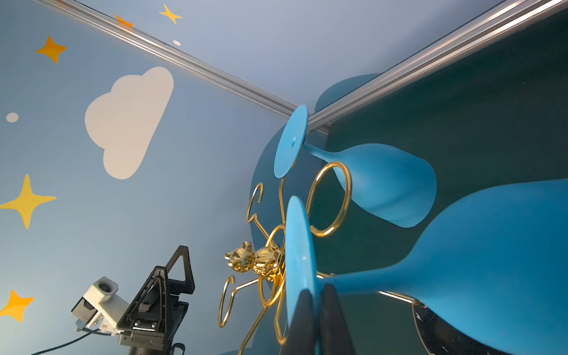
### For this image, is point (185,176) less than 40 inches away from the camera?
yes

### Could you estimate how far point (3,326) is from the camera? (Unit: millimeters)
around 674 millimeters

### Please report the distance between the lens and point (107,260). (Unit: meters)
around 0.741 meters

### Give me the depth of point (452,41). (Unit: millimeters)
around 397 millimeters

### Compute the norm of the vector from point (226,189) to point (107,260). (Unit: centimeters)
around 32.6 centimeters

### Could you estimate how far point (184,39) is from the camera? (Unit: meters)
around 0.711 meters

